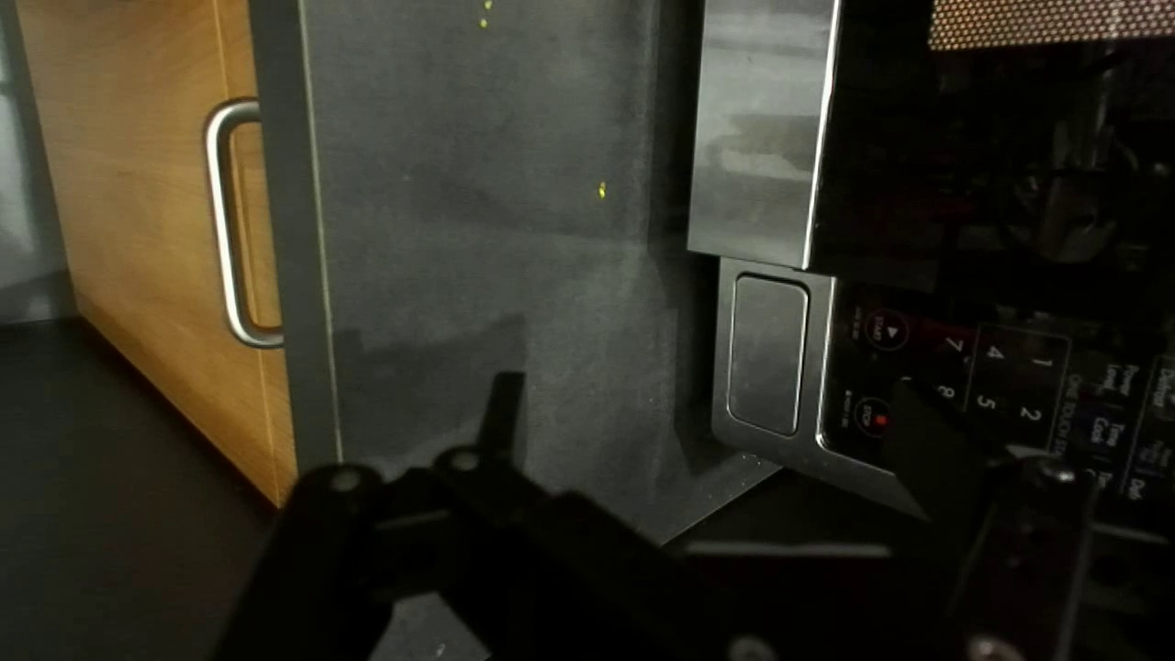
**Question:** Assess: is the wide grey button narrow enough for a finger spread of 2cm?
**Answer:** no

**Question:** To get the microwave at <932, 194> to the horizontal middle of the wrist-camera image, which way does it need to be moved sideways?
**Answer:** left

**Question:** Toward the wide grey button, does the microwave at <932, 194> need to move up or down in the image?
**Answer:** down

